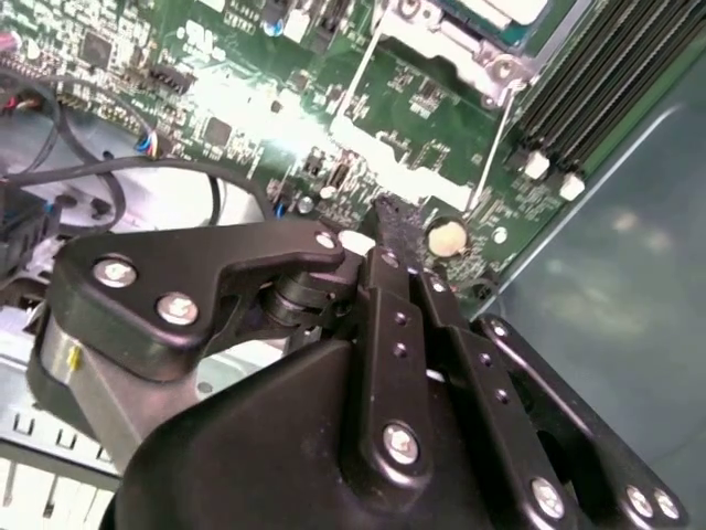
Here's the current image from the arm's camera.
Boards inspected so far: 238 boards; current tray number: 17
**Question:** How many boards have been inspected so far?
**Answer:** So far, 238 boards have been inspected.

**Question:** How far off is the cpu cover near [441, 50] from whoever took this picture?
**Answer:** Roughly 0.177 meters.

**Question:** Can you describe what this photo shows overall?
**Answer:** A black robotic gripper with silver screws reaches toward a green circuit board inside what looks like a computer case. The board carries many small components, a metal socket area near the top and long dark slots at the upper right. Dark cables run along the left side, and a smooth grey surface lies to the right.

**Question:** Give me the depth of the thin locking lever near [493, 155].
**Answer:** Roughly 0.203 meters.

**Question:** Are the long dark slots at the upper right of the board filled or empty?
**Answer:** The long dark slots look empty.

